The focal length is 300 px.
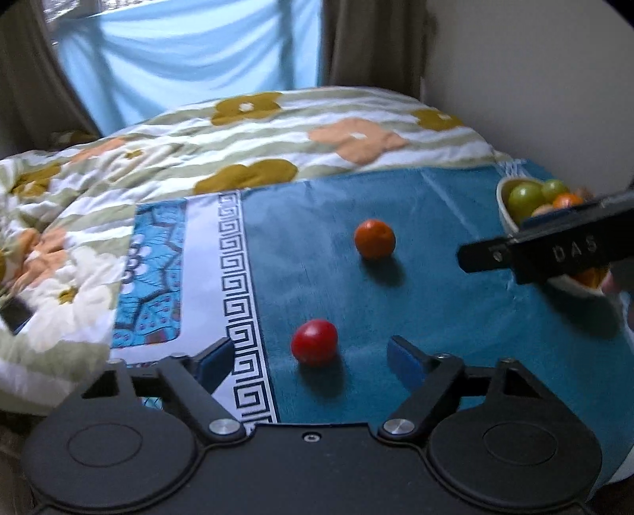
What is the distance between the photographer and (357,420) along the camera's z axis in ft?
0.572

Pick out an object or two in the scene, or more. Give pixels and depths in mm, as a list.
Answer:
- small red tomato (314, 342): 188 mm
- teal cloth (456, 317): 222 mm
- orange mandarin (375, 239): 242 mm

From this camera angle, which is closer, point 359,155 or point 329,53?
point 359,155

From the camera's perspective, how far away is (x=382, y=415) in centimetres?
17.5

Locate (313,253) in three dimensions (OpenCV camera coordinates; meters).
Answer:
(0.001, -0.019, 0.267)

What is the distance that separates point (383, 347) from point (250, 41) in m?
1.510

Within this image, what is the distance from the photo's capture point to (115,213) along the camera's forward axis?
24.76 inches

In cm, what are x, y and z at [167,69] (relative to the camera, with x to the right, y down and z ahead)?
(-69.6, -98.7, 104.5)

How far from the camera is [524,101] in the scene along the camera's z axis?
2.377ft

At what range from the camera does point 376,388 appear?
188mm

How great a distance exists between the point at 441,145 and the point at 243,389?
894mm

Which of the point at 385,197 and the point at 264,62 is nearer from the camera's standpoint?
the point at 385,197

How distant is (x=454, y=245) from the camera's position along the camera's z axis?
276mm

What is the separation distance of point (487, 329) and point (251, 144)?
2.531 feet

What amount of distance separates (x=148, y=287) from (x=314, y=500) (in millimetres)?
249

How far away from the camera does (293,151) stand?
742 mm

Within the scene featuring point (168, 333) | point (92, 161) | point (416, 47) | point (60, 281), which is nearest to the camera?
point (168, 333)

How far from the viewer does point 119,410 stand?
59 millimetres
